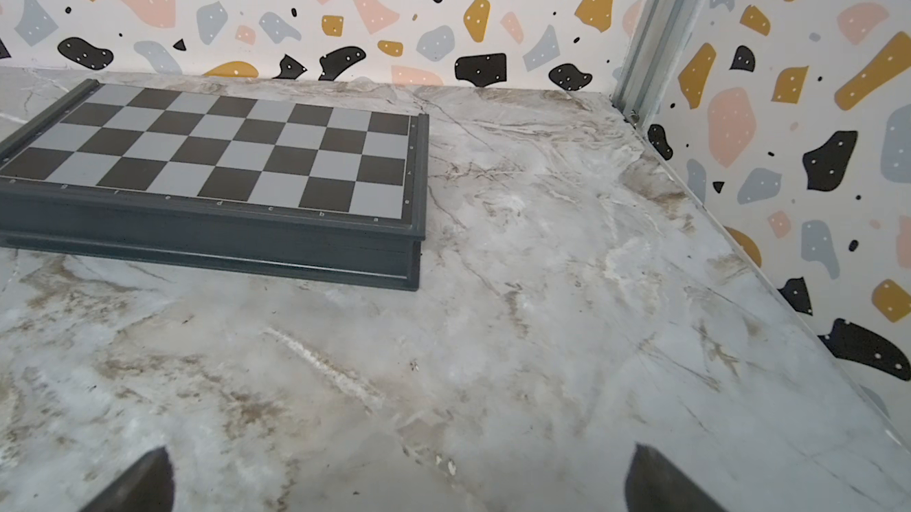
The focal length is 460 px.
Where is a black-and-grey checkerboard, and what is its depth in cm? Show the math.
Position in the image: (189, 146)
Endpoints: (43, 130), (411, 168)
Apparent span = sqrt((411 - 43)^2 + (168 - 130)^2) = 370 px
Real span: about 22.5 cm
Distance from the camera = focal length * real span / apparent span = 460 * 22.5 / 370 = 28.0 cm
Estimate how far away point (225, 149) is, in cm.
27.9
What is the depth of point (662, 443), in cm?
20.3
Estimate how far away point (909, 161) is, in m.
0.274
